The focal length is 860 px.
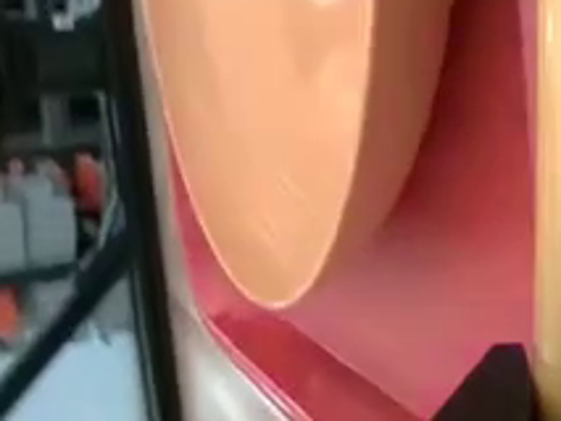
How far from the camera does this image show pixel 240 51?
0.331 meters

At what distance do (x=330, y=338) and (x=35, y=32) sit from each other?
387mm

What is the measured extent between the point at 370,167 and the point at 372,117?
13 millimetres

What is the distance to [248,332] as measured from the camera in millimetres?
386

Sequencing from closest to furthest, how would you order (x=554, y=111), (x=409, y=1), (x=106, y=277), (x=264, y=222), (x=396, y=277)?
(x=554, y=111)
(x=409, y=1)
(x=396, y=277)
(x=264, y=222)
(x=106, y=277)

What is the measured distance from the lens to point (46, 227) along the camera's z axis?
2668mm

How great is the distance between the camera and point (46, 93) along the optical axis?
24.58 inches

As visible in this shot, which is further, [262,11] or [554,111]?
[262,11]

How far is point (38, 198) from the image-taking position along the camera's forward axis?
2.656 m

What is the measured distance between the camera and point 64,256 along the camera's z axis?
2.699 meters

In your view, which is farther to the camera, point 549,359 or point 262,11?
point 262,11

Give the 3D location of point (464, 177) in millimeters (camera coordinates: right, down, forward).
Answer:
(45, -8, 201)

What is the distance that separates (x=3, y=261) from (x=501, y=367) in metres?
2.646

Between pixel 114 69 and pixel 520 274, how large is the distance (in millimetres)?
492

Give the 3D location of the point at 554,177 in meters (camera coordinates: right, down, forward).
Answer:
(0.026, -0.003, 0.078)

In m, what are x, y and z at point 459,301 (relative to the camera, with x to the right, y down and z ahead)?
(0.046, 0.023, 0.214)

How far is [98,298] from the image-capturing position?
65.7 cm

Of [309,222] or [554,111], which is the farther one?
[309,222]

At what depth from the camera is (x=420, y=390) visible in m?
0.246

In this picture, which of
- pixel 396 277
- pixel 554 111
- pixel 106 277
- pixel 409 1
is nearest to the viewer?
pixel 554 111

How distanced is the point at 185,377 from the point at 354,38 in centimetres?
45.1

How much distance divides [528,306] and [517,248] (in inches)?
0.52

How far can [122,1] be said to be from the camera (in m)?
0.624
